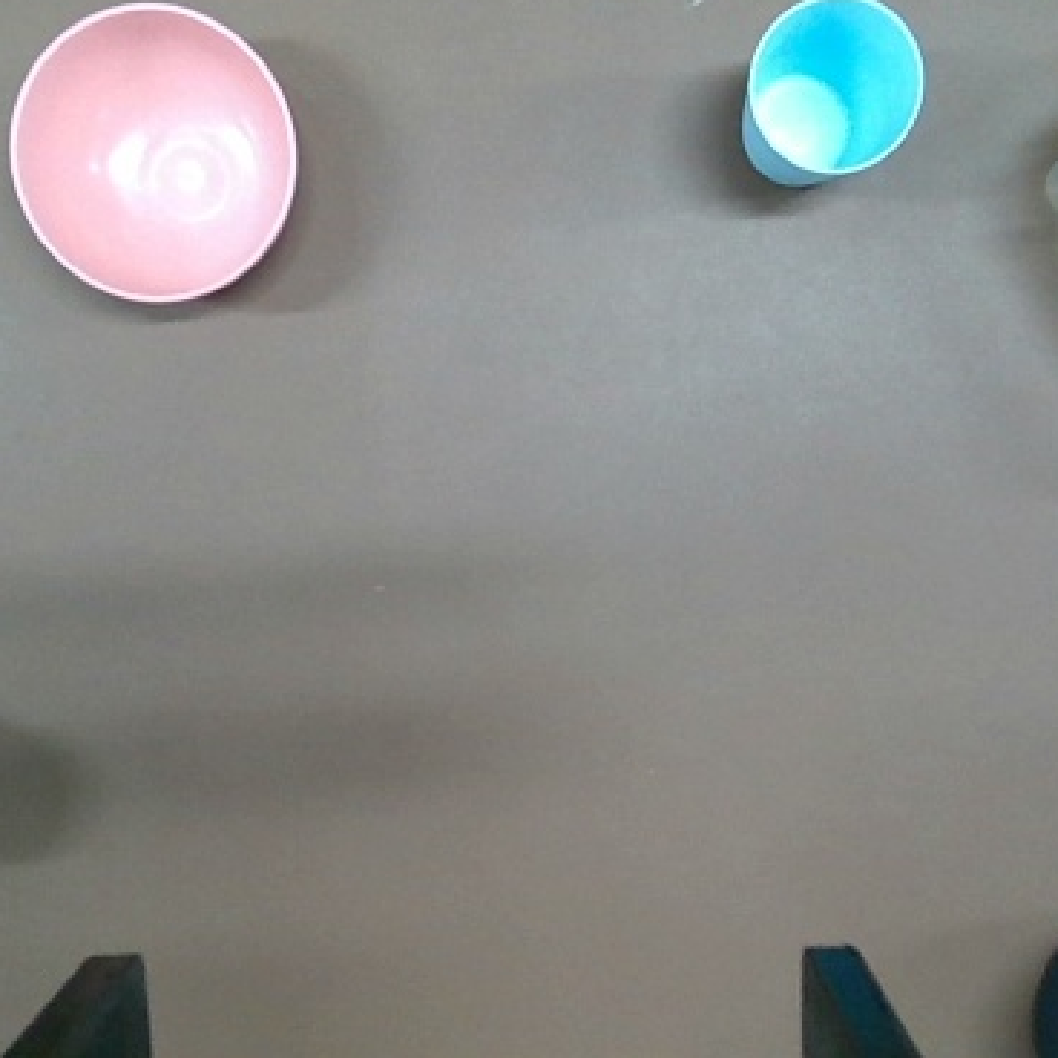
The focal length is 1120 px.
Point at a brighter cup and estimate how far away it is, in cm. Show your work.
Location: (838, 67)
Opposite edges: (748, 90), (921, 90)
Size in the image = 921 - 748 = 173 px
Actual size: about 8.4 cm
Depth = focal length * actual size / size in the image = 1120 * 8.4 / 173 = 54.4 cm
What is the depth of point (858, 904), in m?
0.619
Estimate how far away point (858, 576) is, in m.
0.594
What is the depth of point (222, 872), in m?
0.619
